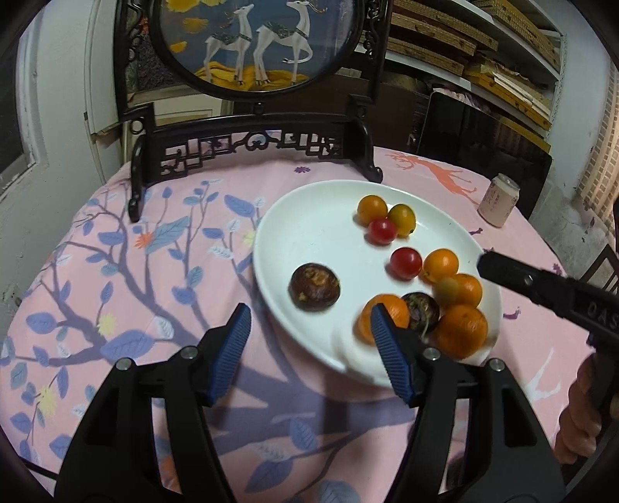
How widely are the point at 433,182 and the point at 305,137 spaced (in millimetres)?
273

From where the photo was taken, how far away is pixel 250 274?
20.9 cm

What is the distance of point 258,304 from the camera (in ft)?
0.618

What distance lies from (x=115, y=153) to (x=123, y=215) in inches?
45.95

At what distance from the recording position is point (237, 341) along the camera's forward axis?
0.100 meters

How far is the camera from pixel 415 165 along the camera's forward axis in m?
0.479

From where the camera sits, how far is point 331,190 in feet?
0.939

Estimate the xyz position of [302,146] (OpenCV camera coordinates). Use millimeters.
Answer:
(-12, -163, 371)

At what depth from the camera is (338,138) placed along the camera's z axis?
1.264 feet

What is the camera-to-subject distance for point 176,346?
0.492ft

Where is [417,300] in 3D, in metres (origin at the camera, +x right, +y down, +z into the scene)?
(0.087, 0.044, 0.175)

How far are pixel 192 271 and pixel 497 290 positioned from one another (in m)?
0.307

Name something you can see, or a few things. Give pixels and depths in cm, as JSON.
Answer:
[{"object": "plate", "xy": [310, 217], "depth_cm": 26.3}]

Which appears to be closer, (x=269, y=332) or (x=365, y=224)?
(x=269, y=332)

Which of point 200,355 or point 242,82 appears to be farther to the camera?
point 242,82

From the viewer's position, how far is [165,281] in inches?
7.50

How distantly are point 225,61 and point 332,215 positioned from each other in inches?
9.84

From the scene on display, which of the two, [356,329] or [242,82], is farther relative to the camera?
[242,82]
